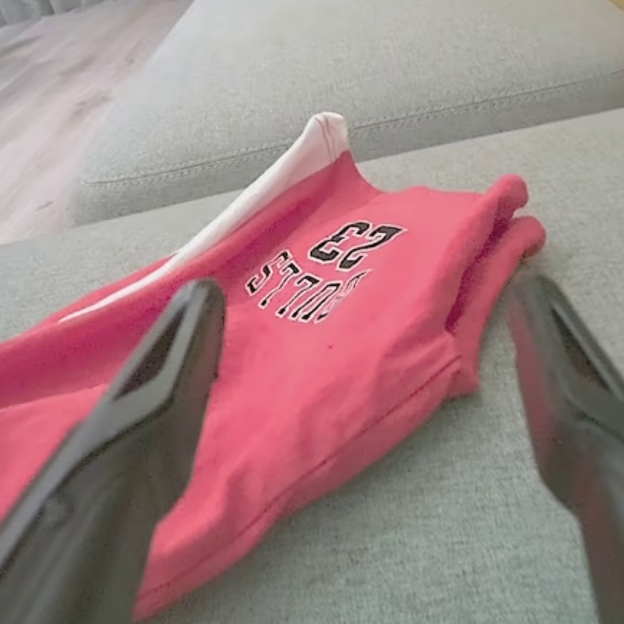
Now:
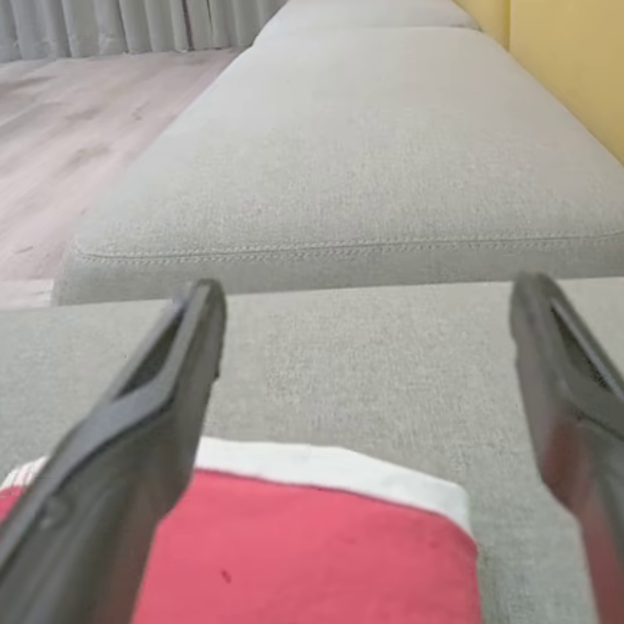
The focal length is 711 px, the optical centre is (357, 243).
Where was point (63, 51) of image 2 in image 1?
[46, 8]
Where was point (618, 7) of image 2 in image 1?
out of view
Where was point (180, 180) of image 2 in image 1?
[170, 96]
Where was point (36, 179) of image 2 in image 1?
[42, 137]
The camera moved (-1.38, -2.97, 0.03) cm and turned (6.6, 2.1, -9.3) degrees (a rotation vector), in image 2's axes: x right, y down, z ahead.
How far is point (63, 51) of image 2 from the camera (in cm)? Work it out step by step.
Same point in image 1: (46, 8)
Lens distortion: small
Corrected for the turn = (46, 8) rotated by (-6.6, -2.1, 9.3) degrees = (61, 45)
Disparity in y = 45 − 51 = -6 px, too small to triangulate
Estimated depth ≈ 355.4 cm
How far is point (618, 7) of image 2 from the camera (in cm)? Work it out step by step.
Same point in image 1: out of view, so can't triangulate
Estimated depth ≈ 81.6 cm
